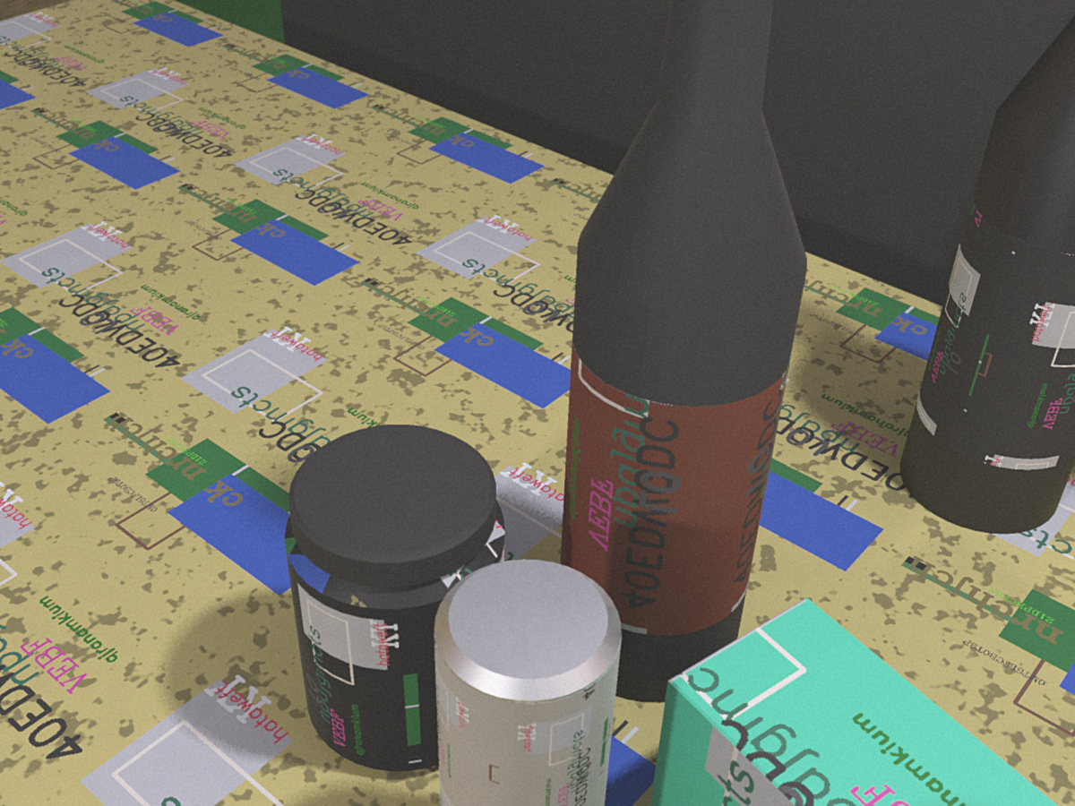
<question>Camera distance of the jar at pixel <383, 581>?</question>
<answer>15.5 in.</answer>
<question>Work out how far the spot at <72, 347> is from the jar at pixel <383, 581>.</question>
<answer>14.0 in.</answer>
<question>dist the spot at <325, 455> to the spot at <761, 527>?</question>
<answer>9.1 in.</answer>
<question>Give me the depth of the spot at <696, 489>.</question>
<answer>16.5 in.</answer>
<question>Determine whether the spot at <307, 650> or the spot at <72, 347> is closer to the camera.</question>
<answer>The spot at <307, 650>.</answer>
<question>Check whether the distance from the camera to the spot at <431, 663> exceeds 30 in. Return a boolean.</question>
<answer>False</answer>
